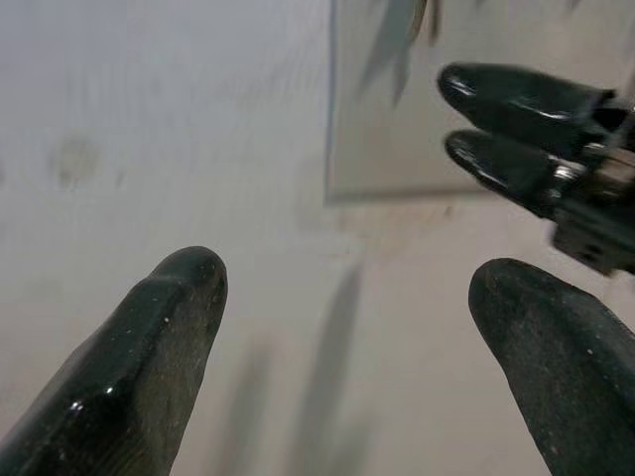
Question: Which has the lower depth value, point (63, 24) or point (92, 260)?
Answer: It's point (63, 24).

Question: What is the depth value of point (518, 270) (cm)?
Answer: Looks like 9 cm.

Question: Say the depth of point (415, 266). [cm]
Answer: 30 cm.

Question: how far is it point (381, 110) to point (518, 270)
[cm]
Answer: Close to 18 cm.

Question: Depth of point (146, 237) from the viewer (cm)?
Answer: The depth is 24 cm.

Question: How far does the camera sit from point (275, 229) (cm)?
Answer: Roughly 26 cm.

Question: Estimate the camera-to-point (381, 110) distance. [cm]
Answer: 24 cm from the camera.

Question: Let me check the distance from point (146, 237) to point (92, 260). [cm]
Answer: 3 cm or so.

